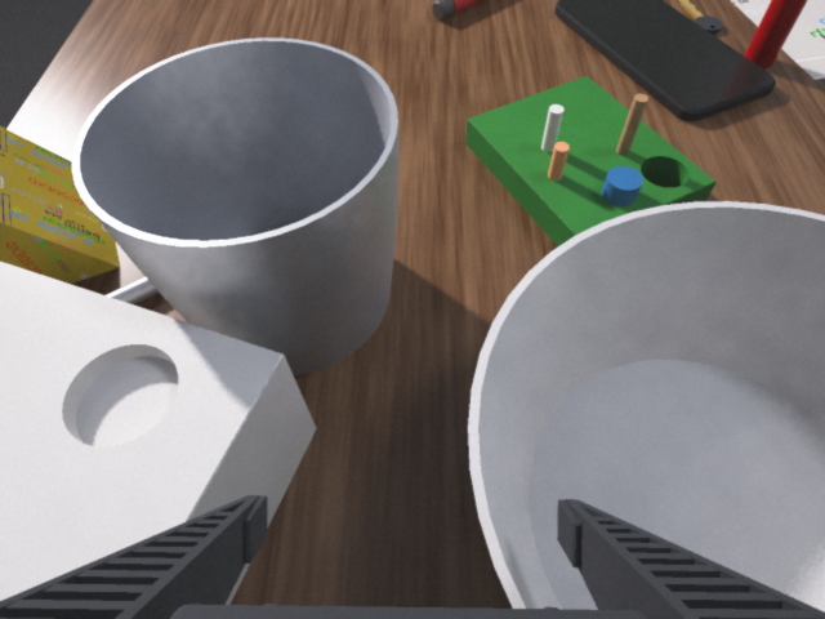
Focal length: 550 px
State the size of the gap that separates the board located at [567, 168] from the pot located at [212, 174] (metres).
0.08
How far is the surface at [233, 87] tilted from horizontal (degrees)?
87
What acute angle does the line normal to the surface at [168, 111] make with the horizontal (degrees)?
4
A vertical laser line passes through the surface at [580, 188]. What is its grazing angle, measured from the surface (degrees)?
90
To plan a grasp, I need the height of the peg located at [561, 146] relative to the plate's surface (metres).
0.02
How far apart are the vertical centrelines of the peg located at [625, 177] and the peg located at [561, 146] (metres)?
0.03
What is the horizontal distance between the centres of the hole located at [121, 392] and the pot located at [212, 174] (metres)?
0.09
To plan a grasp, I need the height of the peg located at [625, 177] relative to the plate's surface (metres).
0.01
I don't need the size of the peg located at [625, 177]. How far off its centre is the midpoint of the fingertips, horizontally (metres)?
0.20
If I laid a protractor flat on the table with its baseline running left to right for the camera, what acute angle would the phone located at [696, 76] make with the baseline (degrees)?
65
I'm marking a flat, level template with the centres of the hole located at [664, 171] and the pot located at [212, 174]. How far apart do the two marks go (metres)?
0.20
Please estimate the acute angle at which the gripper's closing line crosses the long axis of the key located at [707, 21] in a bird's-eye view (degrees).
86
